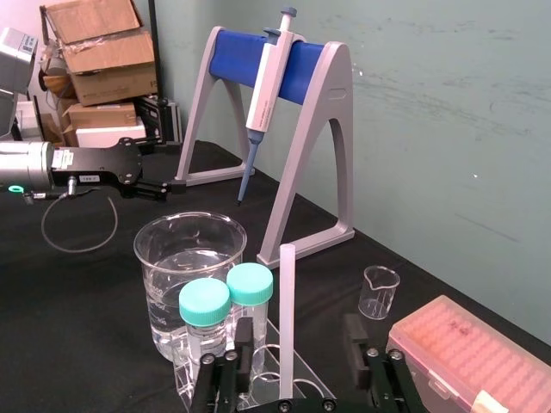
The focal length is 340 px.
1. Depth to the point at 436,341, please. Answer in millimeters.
Maybe 297 mm.
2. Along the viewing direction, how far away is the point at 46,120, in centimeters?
It's 207.6 cm away.
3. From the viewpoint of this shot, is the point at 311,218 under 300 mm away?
No
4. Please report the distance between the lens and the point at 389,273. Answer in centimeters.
The camera is 38.1 cm from the point at 389,273.
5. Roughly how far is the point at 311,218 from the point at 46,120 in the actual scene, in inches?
About 86.5 in.
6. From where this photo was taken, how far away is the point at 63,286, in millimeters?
About 392 mm.
